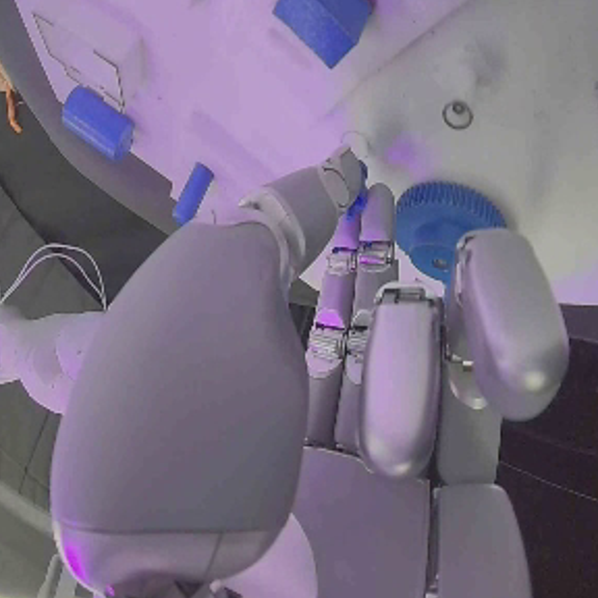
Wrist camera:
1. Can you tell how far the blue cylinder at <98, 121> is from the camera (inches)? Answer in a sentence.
The estimated depth of the blue cylinder at <98, 121> from the camera is 7 inches.
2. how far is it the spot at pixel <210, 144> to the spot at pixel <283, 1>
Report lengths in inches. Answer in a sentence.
The distance separating the spot at pixel <210, 144> and the spot at pixel <283, 1> is roughly 5 inches.
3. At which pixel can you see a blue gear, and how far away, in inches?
<447, 223>, 5 inches
